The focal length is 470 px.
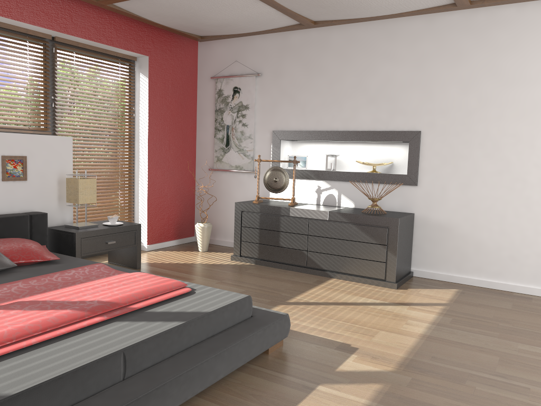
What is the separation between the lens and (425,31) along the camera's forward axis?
427 centimetres

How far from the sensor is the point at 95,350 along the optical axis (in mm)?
1828

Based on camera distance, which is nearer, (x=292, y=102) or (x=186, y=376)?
(x=186, y=376)

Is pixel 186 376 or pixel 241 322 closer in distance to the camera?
pixel 186 376

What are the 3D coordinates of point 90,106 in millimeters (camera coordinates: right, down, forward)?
(-1783, -956, 4644)

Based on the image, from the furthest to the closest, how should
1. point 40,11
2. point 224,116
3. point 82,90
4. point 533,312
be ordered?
point 224,116 > point 82,90 > point 40,11 > point 533,312

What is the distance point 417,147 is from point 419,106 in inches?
15.0

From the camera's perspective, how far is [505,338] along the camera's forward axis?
295 cm

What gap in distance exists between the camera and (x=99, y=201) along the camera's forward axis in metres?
4.82

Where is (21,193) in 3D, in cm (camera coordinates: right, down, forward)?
(-203, -8, 381)

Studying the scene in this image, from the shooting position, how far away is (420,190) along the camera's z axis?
439 cm

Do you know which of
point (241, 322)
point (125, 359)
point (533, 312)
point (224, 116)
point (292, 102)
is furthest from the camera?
point (224, 116)

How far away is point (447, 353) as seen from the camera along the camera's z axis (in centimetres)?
268

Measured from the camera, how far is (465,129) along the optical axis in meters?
4.15

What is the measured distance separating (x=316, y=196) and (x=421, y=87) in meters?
1.49

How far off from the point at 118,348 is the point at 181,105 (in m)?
4.02

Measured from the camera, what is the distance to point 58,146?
4.06 metres

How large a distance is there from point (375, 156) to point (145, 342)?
137 inches

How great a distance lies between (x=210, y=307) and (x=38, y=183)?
236 centimetres

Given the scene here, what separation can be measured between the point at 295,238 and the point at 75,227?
197cm

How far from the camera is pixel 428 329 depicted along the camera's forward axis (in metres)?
3.07

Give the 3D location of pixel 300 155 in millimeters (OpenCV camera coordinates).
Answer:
(329, -522, 5170)

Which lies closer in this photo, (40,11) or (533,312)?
(533,312)
